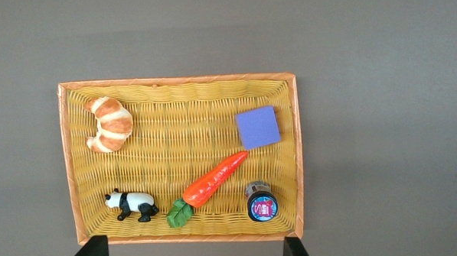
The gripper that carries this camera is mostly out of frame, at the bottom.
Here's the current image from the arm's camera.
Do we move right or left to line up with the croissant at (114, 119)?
left
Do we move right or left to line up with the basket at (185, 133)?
left
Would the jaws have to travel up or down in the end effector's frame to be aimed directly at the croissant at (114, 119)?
up
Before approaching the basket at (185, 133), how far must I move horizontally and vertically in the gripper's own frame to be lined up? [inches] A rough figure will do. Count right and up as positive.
(-2, 2)
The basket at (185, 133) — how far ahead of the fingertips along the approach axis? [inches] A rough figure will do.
16
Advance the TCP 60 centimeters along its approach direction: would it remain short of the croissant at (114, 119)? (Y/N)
N
